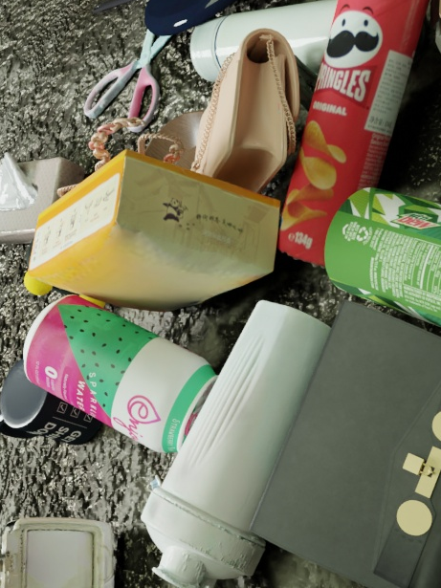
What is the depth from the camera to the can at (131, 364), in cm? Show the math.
Opposite edges: (31, 327), (196, 416)
Actual size across the view ≈ 16.3 cm
Size in the image = √((196 − 31)² + (416 − 327)²) = 187 px
Focal length ≈ 880 px
Distance = focal length × actual size / size in the image = 880 × 16.3 / 187 = 76.7 cm
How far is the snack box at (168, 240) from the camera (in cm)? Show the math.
Opposite edges: (37, 218), (275, 262)
Actual size across the view ≈ 20.8 cm
Size in the image = √((275 − 37)² + (262 − 218)²) = 242 px
Distance = focal length × actual size / size in the image = 880 × 20.8 / 242 = 75.6 cm
